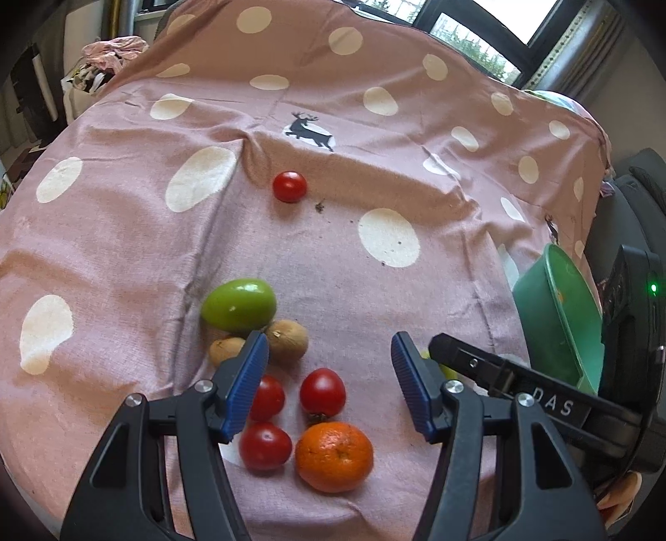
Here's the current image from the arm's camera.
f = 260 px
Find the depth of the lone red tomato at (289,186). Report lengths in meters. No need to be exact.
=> 0.21
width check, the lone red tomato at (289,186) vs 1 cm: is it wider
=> Yes
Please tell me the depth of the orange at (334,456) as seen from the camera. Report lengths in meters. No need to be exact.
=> 0.10
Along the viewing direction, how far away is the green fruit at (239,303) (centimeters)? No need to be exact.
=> 13
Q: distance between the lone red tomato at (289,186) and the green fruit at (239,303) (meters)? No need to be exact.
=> 0.12
